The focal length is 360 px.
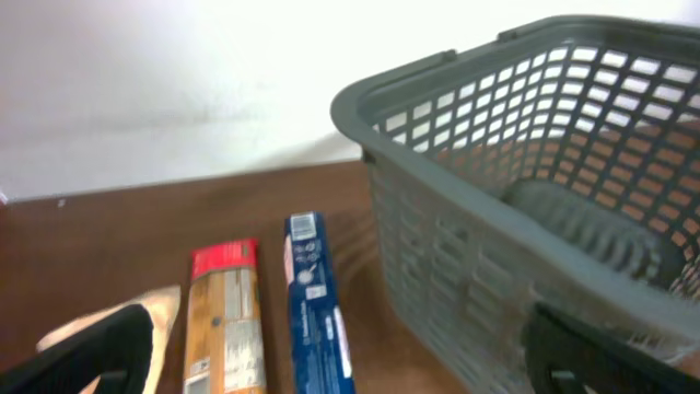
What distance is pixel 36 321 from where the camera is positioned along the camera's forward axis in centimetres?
46.6

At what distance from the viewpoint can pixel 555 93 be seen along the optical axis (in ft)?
1.61

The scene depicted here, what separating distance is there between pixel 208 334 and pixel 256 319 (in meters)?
0.06

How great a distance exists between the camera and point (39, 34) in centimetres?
51.0

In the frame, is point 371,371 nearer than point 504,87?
Yes

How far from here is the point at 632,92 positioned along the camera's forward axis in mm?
454

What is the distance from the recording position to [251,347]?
15.55 inches

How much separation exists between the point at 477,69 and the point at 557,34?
145mm

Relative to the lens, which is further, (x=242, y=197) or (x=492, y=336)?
(x=242, y=197)

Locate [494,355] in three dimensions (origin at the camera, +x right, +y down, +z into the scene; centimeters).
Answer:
(10.5, 11.6, 26.1)

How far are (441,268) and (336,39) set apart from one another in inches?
17.52

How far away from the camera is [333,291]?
395 millimetres

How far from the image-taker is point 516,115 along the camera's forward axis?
50.6cm

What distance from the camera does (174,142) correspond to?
0.65 meters

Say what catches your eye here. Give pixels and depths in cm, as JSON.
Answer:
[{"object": "packet", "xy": [224, 317], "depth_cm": 42.3}, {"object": "box", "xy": [317, 306], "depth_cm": 38.1}]

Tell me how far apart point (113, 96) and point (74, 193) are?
0.773 feet

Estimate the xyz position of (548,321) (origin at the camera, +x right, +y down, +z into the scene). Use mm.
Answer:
(48, 30, 86)

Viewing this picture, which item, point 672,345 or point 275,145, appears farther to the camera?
point 275,145
